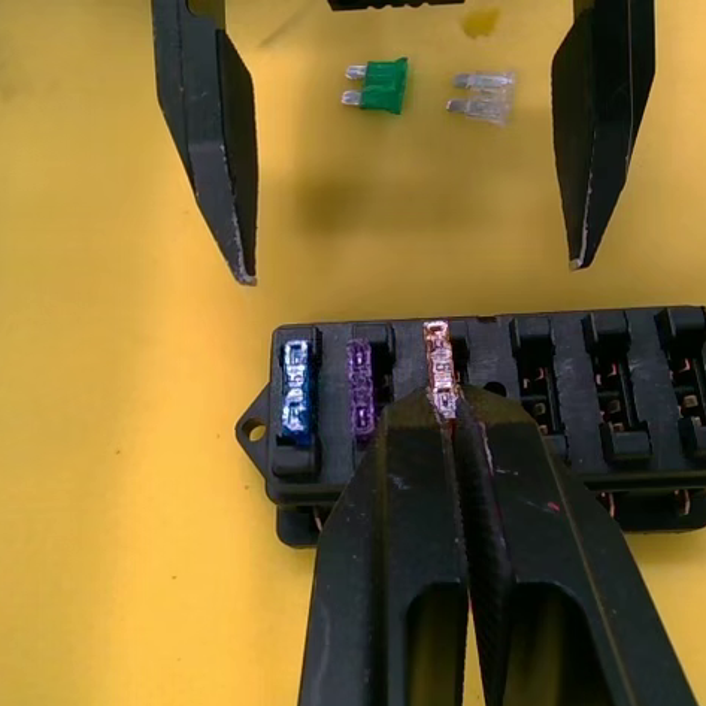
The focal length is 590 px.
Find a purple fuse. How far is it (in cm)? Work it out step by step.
Location: (360, 393)
Edges: (358, 339), (364, 440)
Apparent size = sqrt((364 - 358)^2 + (440 - 339)^2) = 101 px
True size: about 2.1 cm
Distance from the camera = focal length * true size / apparent size = 590 * 2.1 / 101 = 12.3 cm
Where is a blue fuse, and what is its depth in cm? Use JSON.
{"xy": [297, 402], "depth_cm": 11.3}
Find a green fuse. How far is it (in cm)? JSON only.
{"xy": [382, 87], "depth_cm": 17.1}
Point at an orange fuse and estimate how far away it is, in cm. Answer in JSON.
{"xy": [436, 358], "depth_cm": 11.2}
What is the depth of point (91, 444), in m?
0.137
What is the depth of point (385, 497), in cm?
6.7
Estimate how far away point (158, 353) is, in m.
0.145
